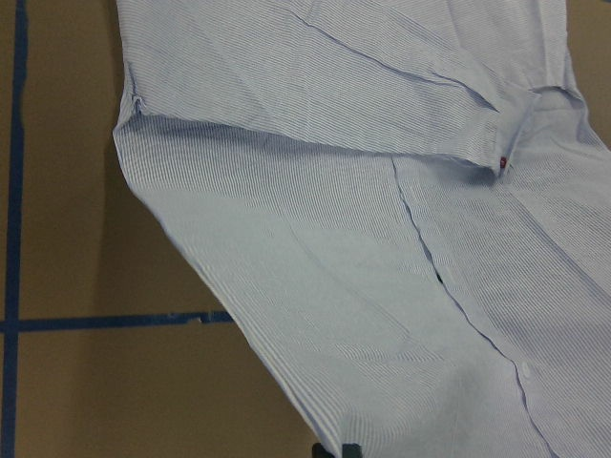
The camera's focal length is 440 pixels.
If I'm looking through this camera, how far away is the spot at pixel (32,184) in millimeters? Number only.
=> 347
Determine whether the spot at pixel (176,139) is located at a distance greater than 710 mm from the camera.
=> no
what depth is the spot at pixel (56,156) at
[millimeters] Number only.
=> 354
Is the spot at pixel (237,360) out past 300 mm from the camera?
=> yes
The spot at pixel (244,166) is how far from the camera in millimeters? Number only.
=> 362
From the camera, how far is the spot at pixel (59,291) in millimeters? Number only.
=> 347
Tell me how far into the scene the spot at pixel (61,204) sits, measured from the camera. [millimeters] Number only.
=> 352
